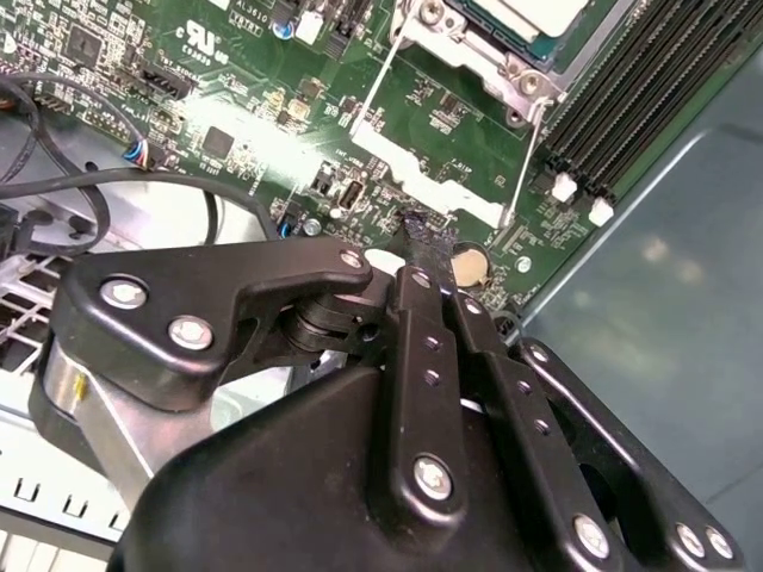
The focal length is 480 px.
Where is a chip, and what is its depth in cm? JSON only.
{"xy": [84, 47], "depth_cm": 18.0}
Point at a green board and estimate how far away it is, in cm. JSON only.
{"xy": [250, 74], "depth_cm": 18.5}
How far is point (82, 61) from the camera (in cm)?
18.2
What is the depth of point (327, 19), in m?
0.17
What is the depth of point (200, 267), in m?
0.09
